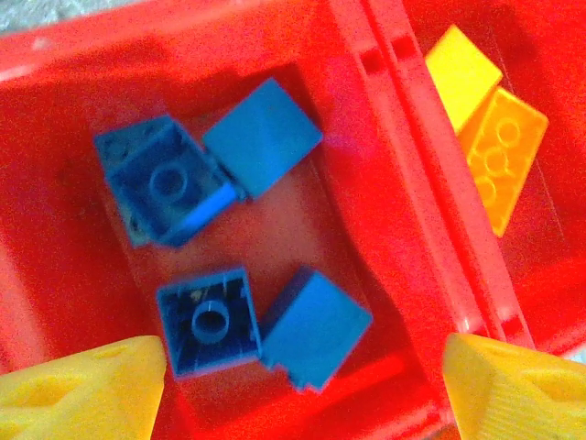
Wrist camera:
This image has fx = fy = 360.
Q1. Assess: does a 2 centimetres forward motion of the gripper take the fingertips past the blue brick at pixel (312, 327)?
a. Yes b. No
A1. b

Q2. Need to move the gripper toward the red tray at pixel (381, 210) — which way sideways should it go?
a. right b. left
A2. a

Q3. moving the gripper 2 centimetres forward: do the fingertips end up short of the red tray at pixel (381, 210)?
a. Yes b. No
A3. a

